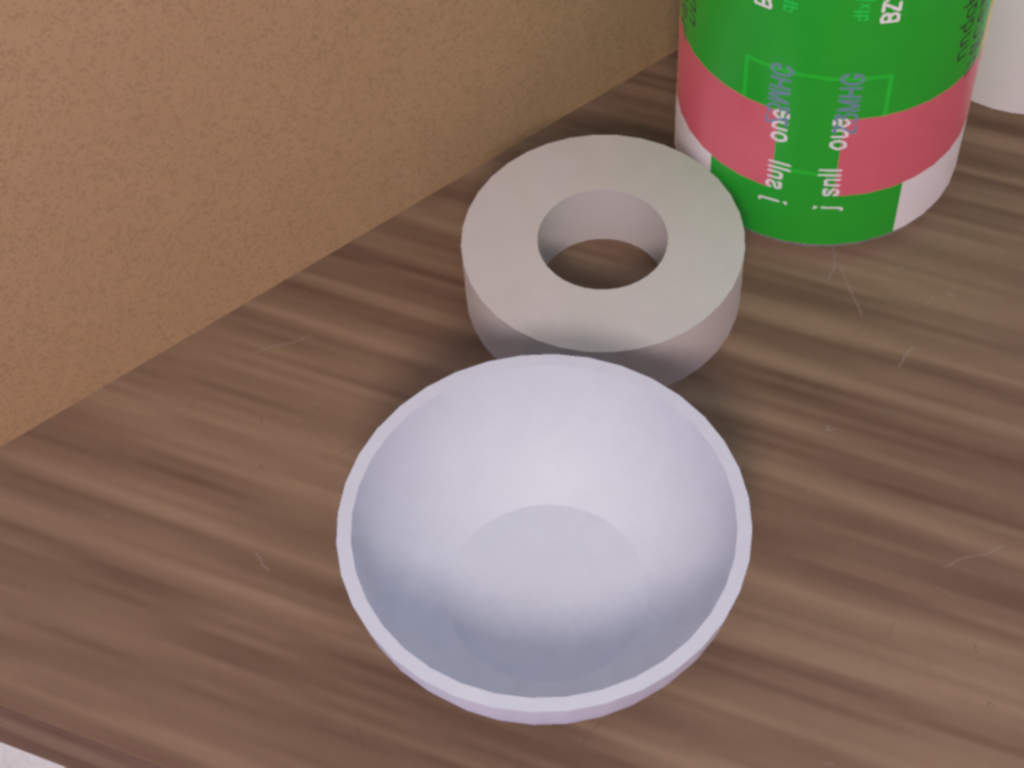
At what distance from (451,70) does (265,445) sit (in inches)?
4.09

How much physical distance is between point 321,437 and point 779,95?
0.442 ft

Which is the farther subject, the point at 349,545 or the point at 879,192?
the point at 879,192

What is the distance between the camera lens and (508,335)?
1.386 feet

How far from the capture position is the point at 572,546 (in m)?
0.40

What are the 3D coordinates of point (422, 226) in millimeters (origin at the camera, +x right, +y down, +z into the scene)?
(-23, -41, 463)

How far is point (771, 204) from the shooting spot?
1.441 ft

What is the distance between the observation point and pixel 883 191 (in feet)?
1.42

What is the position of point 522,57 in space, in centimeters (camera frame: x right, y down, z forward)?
(0.3, -8.4, 45.5)

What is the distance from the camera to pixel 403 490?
393 mm

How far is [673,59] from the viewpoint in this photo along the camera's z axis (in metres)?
0.49

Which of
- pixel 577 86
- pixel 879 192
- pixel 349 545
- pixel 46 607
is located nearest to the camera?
pixel 349 545

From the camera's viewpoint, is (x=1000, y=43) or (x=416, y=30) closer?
(x=416, y=30)

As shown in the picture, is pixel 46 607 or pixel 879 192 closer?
pixel 46 607

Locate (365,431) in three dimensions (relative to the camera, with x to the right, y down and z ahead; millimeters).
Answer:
(-35, 11, 426)

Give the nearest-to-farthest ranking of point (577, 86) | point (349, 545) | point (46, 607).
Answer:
point (349, 545) < point (46, 607) < point (577, 86)

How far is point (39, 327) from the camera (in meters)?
0.41

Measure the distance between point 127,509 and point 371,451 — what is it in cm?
7.1

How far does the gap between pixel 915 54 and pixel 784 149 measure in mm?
40

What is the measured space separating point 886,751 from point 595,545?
0.08 m

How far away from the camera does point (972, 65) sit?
1.375ft

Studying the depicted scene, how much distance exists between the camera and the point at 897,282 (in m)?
0.45

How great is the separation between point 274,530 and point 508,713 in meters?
0.09
